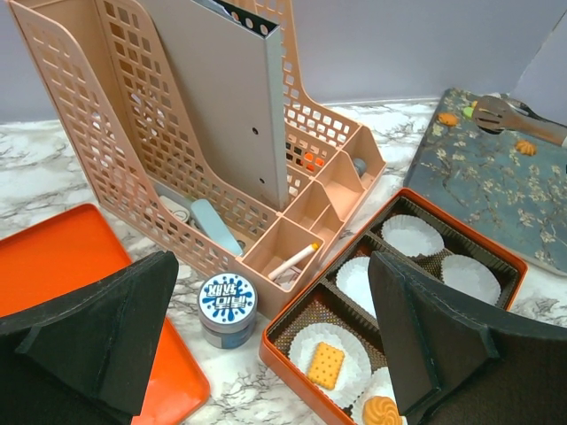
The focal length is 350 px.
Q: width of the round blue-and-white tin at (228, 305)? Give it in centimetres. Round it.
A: 6 centimetres
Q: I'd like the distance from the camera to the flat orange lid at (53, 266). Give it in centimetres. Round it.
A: 43 centimetres
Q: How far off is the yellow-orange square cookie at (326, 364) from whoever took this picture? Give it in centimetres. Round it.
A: 39 centimetres
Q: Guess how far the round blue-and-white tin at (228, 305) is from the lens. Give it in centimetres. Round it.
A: 36 centimetres
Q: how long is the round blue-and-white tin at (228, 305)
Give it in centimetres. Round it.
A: 9 centimetres
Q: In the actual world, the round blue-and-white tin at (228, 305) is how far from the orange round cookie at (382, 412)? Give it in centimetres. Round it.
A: 20 centimetres
